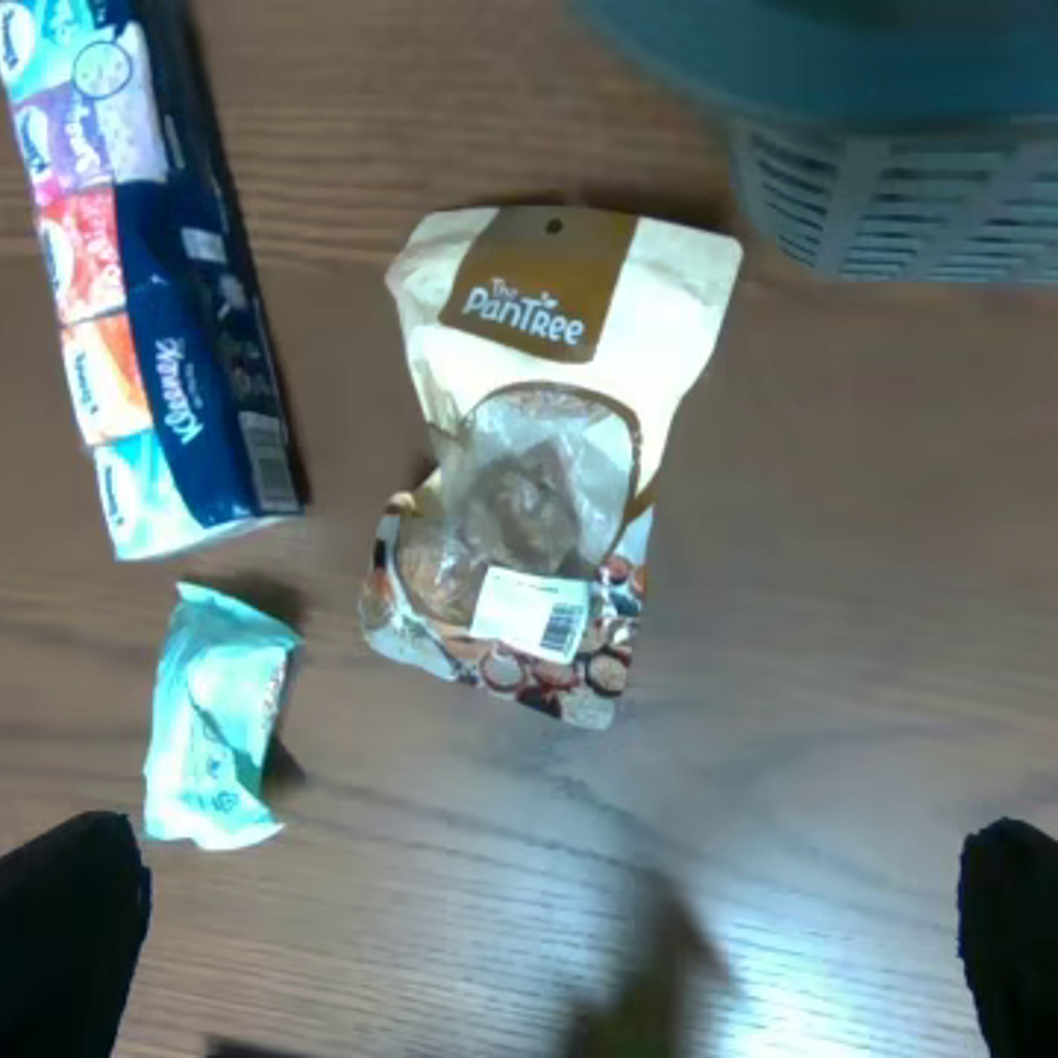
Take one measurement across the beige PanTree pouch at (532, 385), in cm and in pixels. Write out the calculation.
True size ≈ 21.0 cm
Edges: (454, 680), (579, 208)
Size in the image = √((579 − 454)² + (680 − 208)²) = 488 px
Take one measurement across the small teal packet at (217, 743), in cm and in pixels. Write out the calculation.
True size ≈ 11.4 cm
Edges: (207, 848), (231, 599)
Size in the image = √((231 − 207)² + (848 − 599)²) = 250 px
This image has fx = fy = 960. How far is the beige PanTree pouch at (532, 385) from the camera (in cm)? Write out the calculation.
Depth = focal length × true size ÷ size in the image = 960 × 21.0 ÷ 488 = 41.3 cm
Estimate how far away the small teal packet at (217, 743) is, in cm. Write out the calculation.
Depth = focal length × true size ÷ size in the image = 960 × 11.4 ÷ 250 = 43.8 cm
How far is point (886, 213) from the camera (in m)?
0.270
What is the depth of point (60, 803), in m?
0.489
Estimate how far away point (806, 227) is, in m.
0.312
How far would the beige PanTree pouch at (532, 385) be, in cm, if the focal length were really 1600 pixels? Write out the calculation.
Depth = focal length × true size ÷ size in the image = 1600 × 21.0 ÷ 488 = 68.9 cm
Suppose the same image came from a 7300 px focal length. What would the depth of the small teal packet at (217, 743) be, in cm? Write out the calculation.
Depth = focal length × true size ÷ size in the image = 7300 × 11.4 ÷ 250 = 332.9 cm
